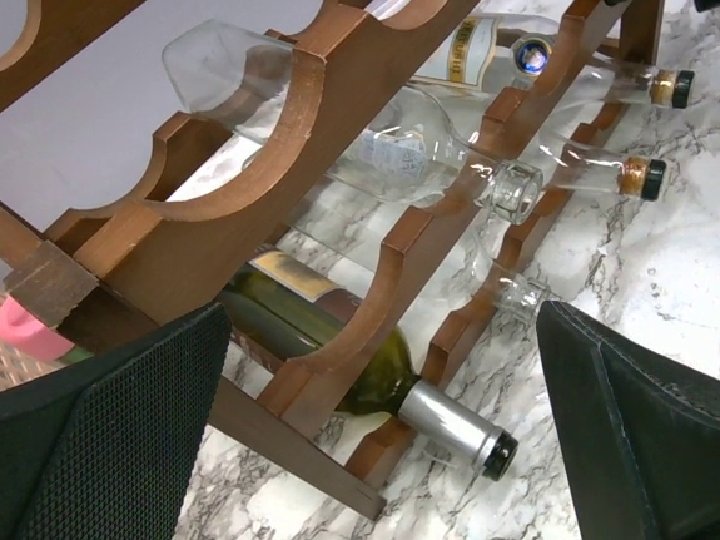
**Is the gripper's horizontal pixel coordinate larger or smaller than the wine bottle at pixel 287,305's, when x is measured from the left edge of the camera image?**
larger

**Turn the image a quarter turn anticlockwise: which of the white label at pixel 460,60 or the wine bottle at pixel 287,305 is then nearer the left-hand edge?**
the white label

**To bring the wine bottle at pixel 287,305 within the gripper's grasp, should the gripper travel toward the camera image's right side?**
no

